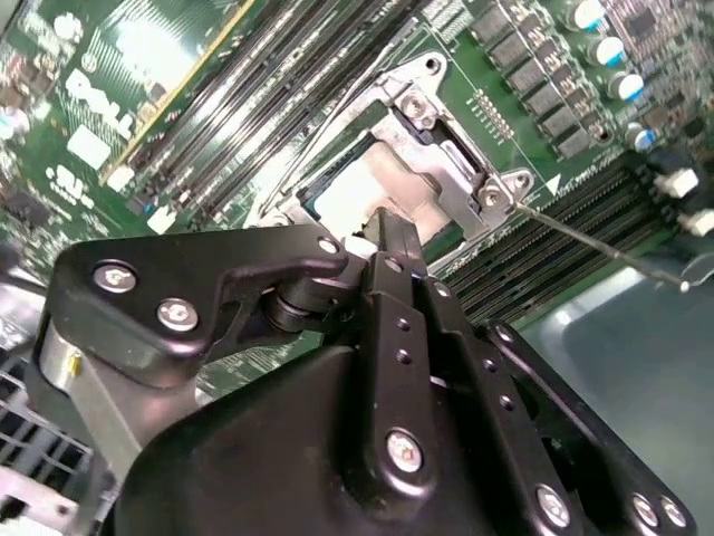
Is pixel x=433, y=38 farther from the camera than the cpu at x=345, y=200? no
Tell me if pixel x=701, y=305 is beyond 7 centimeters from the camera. yes
